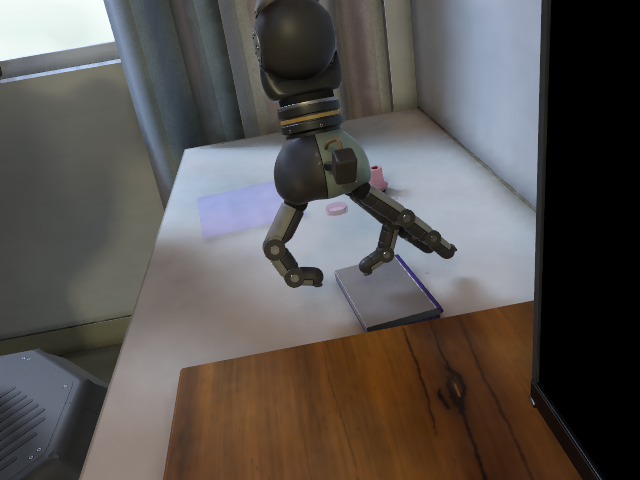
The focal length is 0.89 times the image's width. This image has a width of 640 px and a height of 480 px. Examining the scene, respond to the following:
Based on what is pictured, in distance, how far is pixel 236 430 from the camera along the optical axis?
1.422ft

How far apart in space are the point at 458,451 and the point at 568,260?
0.568ft

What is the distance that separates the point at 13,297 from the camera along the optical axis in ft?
4.874

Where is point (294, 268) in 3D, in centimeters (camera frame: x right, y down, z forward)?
(-2.5, 2.7, 55.2)

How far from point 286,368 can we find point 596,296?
0.290 meters

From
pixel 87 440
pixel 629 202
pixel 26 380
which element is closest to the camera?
pixel 629 202

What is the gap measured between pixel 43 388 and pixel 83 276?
497 millimetres

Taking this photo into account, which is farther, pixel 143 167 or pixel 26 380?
pixel 143 167

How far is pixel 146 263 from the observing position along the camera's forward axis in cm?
148.6

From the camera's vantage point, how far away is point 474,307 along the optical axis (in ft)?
1.833

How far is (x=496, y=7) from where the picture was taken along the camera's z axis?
0.724m

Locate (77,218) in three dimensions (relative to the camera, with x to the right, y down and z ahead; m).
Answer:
(-0.597, -0.053, 1.411)

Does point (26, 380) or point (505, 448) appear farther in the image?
point (26, 380)

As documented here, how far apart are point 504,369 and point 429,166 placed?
1.656ft

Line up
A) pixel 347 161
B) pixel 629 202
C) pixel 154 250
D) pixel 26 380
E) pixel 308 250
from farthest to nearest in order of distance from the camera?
1. pixel 26 380
2. pixel 154 250
3. pixel 308 250
4. pixel 347 161
5. pixel 629 202

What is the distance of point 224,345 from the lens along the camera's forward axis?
0.565m

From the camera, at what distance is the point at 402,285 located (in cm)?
58.9

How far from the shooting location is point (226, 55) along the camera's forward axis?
1.187 meters

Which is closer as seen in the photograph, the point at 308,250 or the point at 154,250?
the point at 308,250

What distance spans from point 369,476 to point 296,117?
1.003 ft

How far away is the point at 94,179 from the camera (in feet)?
4.502

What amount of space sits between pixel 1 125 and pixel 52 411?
0.690 metres

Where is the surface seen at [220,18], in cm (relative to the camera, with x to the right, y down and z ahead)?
(-20.2, -44.9, 116.2)
